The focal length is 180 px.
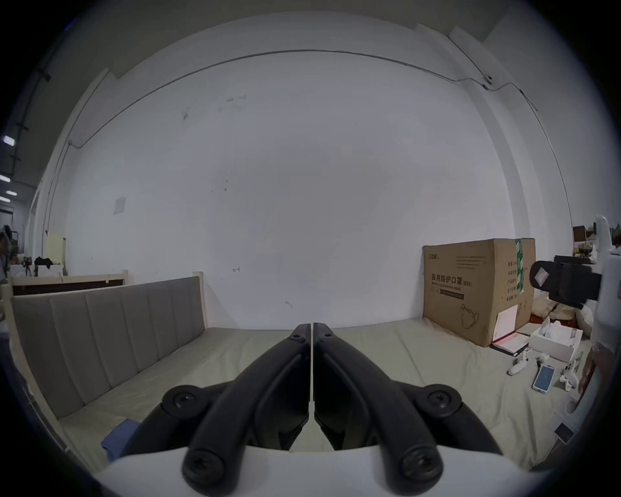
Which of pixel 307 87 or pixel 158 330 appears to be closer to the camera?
pixel 158 330

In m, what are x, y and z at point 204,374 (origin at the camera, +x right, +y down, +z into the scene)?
(-0.415, 0.487, 0.530)

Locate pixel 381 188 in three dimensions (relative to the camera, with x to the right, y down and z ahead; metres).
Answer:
(0.478, -0.416, 1.150)

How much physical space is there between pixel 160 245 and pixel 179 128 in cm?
108.3

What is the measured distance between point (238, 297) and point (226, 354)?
0.430 m

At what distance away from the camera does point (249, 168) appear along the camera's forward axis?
3.759ft

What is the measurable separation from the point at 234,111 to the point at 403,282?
6.116 feet

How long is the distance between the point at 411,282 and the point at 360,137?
1.110 metres

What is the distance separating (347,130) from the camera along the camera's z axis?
1169mm

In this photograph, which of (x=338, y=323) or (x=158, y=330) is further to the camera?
(x=338, y=323)

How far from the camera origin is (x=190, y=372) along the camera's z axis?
20.62 inches

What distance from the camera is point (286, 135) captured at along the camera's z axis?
1162mm

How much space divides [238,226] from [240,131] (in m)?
0.767

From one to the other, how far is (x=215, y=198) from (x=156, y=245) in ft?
2.052

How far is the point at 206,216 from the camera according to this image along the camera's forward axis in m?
1.124

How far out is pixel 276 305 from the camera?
3.615 feet

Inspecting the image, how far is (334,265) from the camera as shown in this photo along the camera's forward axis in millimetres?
1121

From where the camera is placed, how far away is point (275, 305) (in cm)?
110.2

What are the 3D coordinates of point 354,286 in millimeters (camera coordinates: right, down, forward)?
(272, 233, 1116)

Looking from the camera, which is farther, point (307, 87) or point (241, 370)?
point (307, 87)

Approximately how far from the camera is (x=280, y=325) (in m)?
1.094
